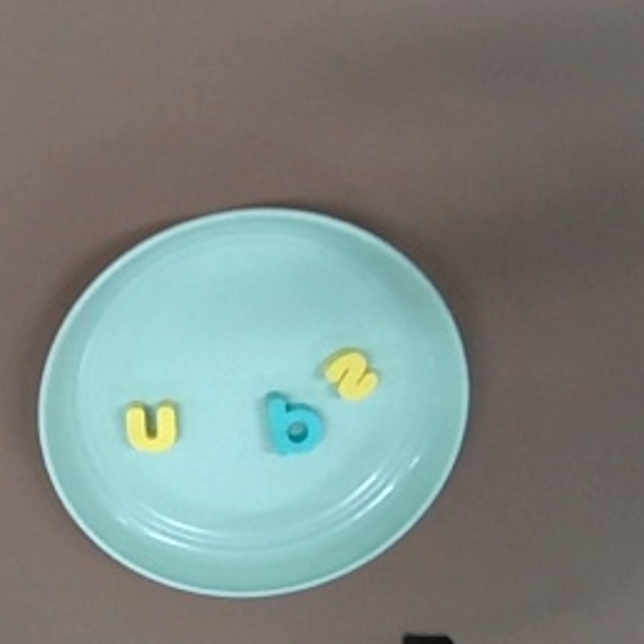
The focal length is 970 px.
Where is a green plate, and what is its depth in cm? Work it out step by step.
Location: (287, 481)
Edge pixels: (41, 402), (468, 402)
Apparent span = 468 - 41 = 427 px
Actual span: about 19.6 cm
Distance = focal length * actual span / apparent span = 970 * 19.6 / 427 = 44.5 cm
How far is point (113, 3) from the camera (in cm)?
39.6
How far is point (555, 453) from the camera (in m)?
0.48
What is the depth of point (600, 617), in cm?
52.2
